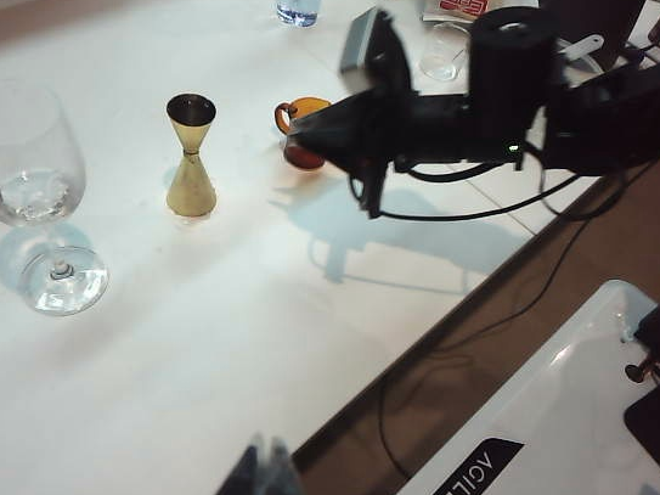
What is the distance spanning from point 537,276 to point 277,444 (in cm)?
127.4

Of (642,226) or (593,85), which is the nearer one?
(593,85)

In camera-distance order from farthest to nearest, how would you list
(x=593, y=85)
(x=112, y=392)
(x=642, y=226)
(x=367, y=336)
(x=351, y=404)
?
(x=642, y=226)
(x=367, y=336)
(x=351, y=404)
(x=112, y=392)
(x=593, y=85)

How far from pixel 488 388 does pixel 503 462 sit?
2.889 ft

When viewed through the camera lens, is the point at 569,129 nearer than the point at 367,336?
Yes

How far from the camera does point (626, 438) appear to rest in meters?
0.53

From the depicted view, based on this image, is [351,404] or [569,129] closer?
[569,129]

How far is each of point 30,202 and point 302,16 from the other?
1.803 ft

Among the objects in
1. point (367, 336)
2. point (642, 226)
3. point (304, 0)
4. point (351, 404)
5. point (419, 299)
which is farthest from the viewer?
point (642, 226)

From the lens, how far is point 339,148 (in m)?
0.47

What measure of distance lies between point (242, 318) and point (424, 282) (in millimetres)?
196

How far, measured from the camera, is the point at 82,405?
0.45 meters

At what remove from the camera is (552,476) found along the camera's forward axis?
49.3 cm

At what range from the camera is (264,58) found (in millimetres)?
757

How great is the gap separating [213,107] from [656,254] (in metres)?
1.63

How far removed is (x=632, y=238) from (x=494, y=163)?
1491 millimetres

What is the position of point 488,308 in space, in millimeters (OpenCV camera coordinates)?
(418, 161, 1473)

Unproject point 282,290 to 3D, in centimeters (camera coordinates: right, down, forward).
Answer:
(-4.7, 4.3, 54.9)

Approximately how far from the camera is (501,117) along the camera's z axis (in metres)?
0.41

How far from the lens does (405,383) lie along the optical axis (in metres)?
1.30

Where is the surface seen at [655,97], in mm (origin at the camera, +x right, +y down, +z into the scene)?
(223, -103, 385)

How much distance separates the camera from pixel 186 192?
1.839 ft

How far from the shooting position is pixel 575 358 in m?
0.57
